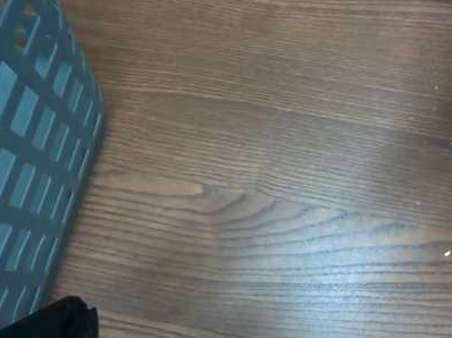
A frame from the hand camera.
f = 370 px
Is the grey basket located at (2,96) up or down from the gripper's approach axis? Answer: Go up.
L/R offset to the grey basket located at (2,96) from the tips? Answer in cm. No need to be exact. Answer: 13 cm to the left, more or less.
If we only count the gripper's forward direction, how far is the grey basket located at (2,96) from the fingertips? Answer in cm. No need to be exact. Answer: Around 11 cm forward.
